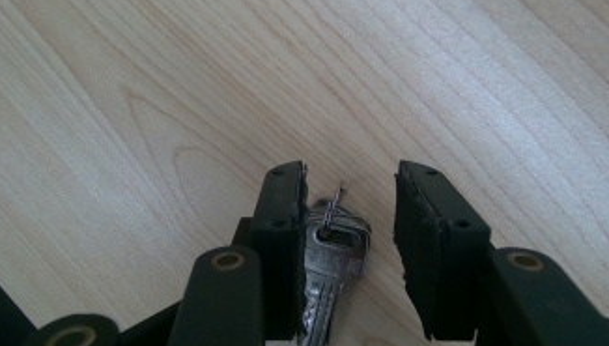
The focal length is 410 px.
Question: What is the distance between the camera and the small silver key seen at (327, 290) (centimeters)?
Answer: 13.8 cm

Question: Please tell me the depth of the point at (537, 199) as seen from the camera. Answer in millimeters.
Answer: 135 mm

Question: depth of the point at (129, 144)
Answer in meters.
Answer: 0.159 m

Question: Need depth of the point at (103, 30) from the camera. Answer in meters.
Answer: 0.157 m

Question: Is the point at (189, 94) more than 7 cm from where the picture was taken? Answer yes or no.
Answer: yes

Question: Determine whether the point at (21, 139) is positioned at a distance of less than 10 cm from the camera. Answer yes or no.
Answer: no

